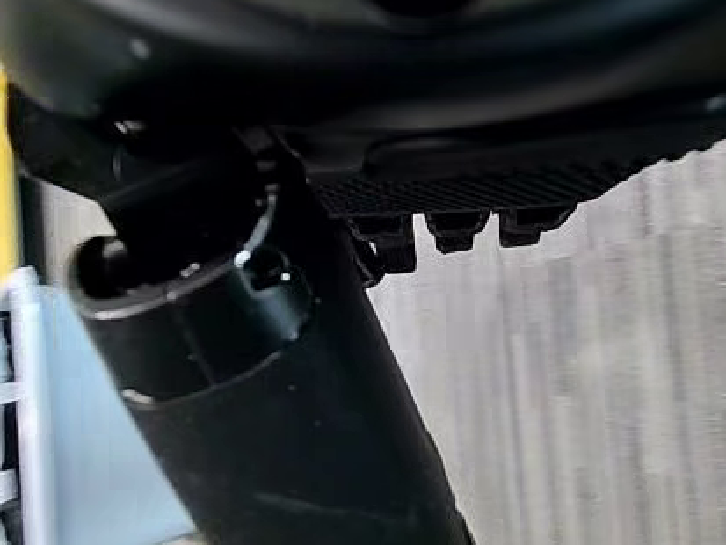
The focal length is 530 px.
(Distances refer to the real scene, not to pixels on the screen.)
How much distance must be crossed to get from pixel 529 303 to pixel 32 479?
0.781m

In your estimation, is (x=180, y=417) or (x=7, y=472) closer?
(x=180, y=417)

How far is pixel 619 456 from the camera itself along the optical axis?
0.599 meters

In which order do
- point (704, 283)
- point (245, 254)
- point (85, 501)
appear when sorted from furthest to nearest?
point (85, 501)
point (704, 283)
point (245, 254)

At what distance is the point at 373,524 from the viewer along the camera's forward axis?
70 mm

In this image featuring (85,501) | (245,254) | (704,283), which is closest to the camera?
(245,254)

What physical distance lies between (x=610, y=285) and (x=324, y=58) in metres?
0.655

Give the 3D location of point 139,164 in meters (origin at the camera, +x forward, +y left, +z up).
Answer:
(0.064, 0.025, 0.012)

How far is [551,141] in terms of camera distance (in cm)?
6.2

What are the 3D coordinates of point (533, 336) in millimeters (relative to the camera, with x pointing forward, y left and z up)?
(698, -228, -86)

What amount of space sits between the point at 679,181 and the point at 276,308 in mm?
644

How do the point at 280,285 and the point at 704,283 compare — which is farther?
the point at 704,283

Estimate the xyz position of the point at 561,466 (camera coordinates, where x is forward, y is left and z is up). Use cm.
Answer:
(65.0, -25.5, -24.9)

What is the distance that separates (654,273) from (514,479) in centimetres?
32.5

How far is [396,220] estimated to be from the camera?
10.3cm

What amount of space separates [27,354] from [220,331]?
93.7 cm

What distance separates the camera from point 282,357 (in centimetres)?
6.4

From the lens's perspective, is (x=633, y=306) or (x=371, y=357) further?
(x=633, y=306)

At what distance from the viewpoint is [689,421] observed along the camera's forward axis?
551 mm

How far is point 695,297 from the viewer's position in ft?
1.843

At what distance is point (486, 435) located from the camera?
2.418ft

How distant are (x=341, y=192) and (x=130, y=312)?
0.098 feet

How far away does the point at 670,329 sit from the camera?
57.6cm
